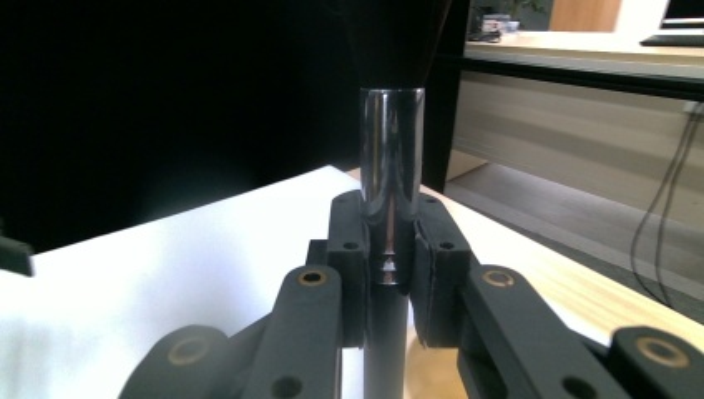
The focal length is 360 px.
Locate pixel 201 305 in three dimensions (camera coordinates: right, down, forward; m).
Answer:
(-0.150, 0.107, 0.360)

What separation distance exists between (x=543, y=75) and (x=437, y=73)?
0.382 m

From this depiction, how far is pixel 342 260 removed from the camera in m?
0.076

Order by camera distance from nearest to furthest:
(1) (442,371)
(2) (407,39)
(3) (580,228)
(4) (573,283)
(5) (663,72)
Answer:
(2) (407,39) → (1) (442,371) → (4) (573,283) → (5) (663,72) → (3) (580,228)

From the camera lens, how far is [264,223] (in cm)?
48.9

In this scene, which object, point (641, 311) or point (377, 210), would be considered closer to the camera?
point (377, 210)

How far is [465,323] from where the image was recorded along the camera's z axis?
0.074 m

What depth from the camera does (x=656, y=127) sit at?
1097mm

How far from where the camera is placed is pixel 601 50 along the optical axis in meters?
1.121

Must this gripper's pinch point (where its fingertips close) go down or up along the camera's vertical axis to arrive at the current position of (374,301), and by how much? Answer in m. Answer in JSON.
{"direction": "down", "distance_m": 0.020}

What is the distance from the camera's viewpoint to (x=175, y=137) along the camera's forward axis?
90.3cm

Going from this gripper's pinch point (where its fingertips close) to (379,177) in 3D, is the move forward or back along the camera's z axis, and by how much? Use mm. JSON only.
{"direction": "back", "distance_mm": 30}

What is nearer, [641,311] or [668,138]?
[641,311]

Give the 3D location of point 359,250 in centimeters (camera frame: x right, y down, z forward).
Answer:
(0.2, 1.1, 7.6)

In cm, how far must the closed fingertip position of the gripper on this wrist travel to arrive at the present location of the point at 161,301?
34.0

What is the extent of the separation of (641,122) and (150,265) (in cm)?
138.5

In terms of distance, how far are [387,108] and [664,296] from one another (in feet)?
5.124

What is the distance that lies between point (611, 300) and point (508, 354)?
0.393 m

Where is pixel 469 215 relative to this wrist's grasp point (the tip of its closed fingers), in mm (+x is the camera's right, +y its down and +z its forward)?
(158, 17, 398)

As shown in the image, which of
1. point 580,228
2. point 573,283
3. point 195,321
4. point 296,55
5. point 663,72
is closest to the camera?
point 195,321

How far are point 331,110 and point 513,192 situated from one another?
1150 mm

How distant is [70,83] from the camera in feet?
2.437

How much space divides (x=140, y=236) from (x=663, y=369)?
0.538 meters

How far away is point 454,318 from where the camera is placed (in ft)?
0.255

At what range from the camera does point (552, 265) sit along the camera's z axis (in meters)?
0.407

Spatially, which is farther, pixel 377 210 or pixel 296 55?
pixel 296 55

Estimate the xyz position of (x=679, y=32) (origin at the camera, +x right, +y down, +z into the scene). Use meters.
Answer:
(1.102, -0.556, 1.206)
